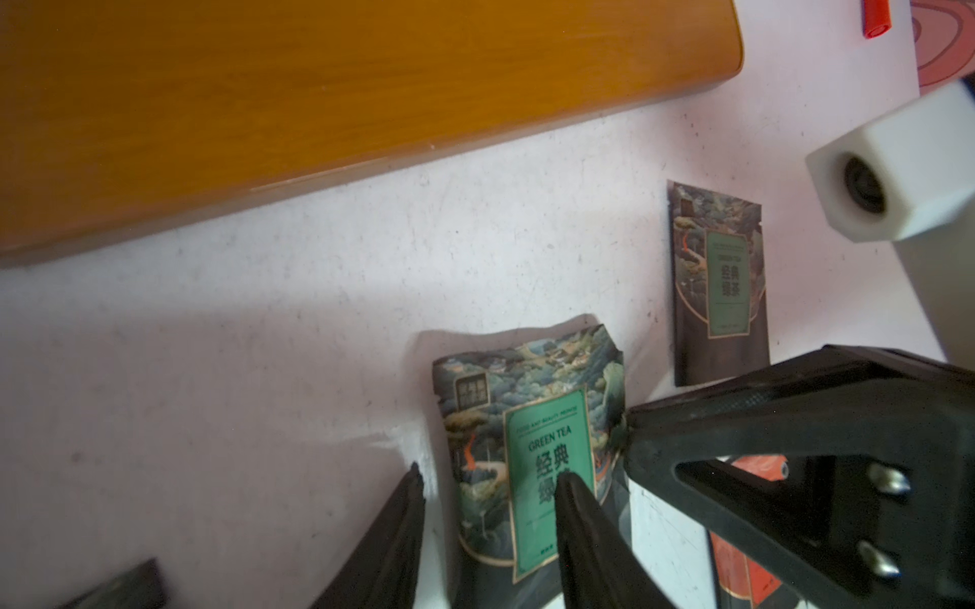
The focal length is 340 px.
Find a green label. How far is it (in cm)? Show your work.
Position in the image: (546, 428)
Endpoints: (545, 401), (555, 556)
Size in pixels = sqrt((555 - 545)^2 + (556 - 401)^2) = 155 px
Real size ≈ 5.0 cm
Distance from the camera = focal length * real size / size in pixels = 340 * 5.0 / 155 = 11.0 cm
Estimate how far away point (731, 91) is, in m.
0.19
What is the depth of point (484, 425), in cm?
10.0
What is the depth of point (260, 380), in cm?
8.2
